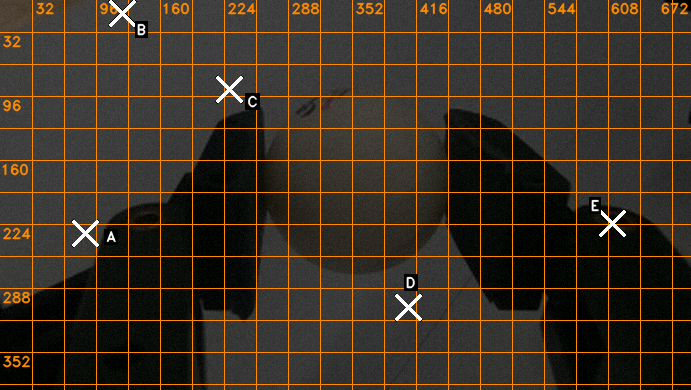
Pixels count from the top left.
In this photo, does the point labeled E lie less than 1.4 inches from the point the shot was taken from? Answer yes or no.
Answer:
No.
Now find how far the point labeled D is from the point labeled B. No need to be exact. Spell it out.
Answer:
Ten inches.
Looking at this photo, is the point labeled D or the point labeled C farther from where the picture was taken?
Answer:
The point labeled C.
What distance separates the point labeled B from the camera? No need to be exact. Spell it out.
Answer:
Twelve inches.
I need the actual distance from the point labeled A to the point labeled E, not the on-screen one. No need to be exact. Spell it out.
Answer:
Eight inches.
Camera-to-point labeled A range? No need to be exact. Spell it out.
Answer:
Eight inches.
